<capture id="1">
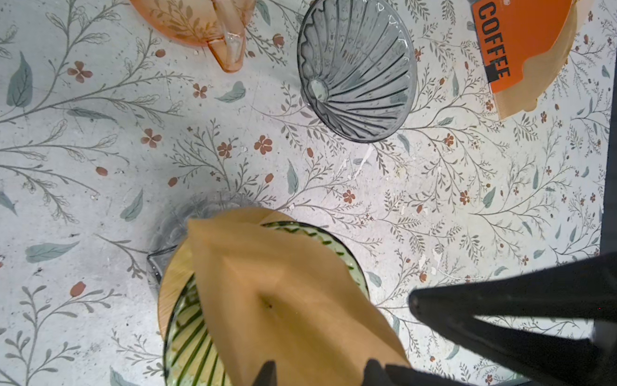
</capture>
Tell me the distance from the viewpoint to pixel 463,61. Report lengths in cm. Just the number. 40.5
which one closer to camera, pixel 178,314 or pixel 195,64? pixel 178,314
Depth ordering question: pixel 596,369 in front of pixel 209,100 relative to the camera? yes
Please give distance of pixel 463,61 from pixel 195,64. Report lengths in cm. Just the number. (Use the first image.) 33.1
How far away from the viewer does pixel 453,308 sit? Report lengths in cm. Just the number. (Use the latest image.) 11.0
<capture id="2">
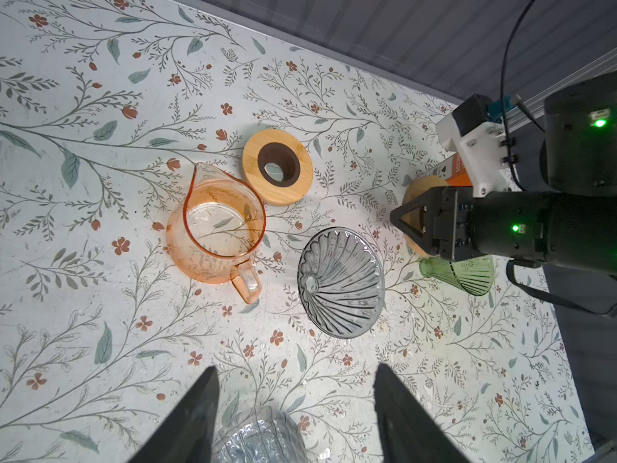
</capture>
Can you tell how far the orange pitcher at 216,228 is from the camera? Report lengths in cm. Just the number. 31.3
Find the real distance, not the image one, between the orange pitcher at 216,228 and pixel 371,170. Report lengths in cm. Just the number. 27.8
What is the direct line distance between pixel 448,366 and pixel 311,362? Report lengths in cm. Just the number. 24.7
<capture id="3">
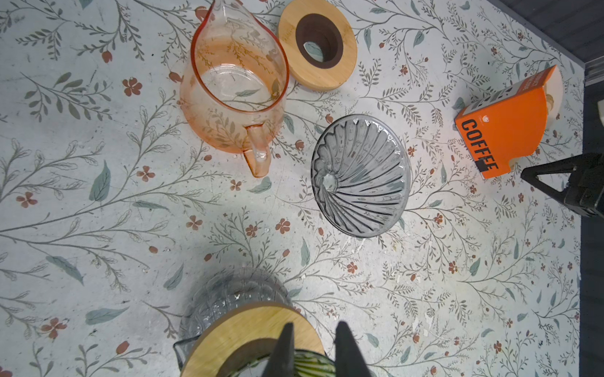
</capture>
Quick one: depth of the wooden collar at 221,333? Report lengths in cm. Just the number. 15.9
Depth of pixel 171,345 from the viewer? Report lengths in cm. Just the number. 24.2
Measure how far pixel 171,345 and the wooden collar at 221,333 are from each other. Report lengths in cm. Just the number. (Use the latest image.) 12.5
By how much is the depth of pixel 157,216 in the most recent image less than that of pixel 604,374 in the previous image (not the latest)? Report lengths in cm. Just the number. 33.9
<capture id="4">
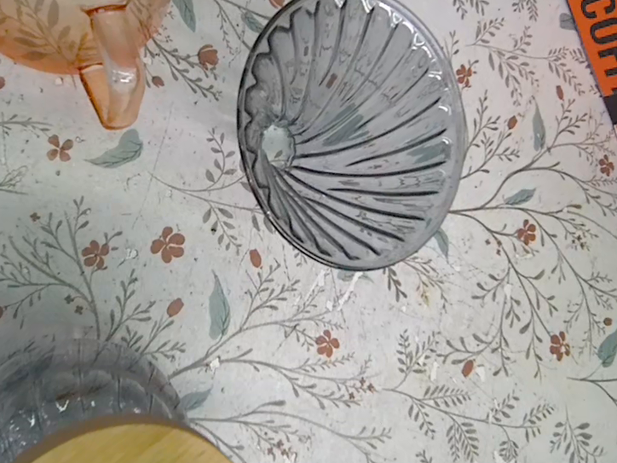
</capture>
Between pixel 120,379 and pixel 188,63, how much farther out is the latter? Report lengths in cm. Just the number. 5.1
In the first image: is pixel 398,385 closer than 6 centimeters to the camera no
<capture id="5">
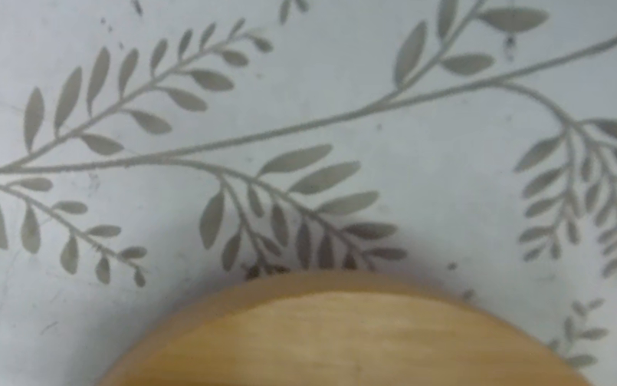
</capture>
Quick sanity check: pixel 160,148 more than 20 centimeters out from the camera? no
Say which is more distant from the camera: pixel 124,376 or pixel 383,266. pixel 383,266
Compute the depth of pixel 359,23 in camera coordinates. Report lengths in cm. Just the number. 10.2
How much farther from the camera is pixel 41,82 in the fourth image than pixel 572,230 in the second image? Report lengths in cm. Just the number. 5.1
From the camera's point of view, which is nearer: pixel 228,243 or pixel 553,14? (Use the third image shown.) pixel 228,243
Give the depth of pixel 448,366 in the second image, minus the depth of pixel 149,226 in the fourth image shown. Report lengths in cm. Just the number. 15.0
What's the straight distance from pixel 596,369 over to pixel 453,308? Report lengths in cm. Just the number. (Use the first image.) 4.8
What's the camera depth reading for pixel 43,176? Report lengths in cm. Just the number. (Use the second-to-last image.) 25.3
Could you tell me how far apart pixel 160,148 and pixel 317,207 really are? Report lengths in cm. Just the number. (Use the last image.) 3.1
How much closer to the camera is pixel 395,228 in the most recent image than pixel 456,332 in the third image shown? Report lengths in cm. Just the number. 25.2
